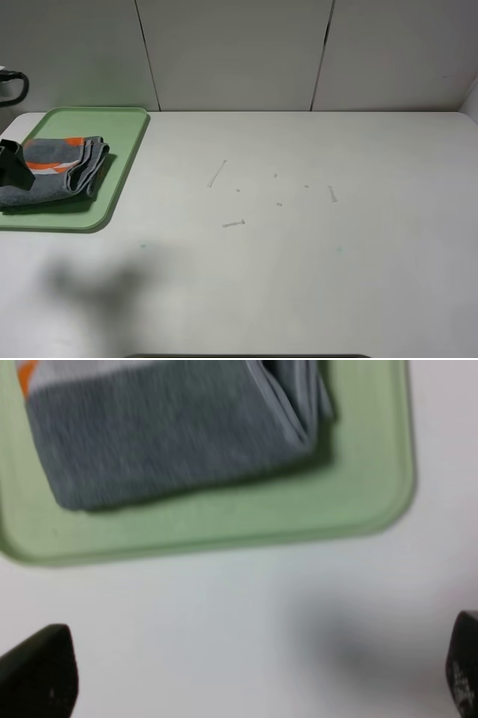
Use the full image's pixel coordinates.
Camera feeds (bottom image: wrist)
### For the next grasp on the tray at (225, 528), shift left or shift right? Answer in JSON.
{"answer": "left"}

### What two moves in the plane normal to the approach direction would put the TCP in line with the towel at (172, 435)? I need it in cm. Round it. Answer in JSON. Use signs: + is right and up.
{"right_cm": -4, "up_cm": 5}

### how far ahead of the gripper tips is the tray at (225, 528) along its axis
I need it in cm. Round it. Answer in JSON.
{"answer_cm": 14}

### Guess how far the towel at (172, 435) is from the lens. I need it in cm. Round it. Answer in JSON.
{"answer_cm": 23}

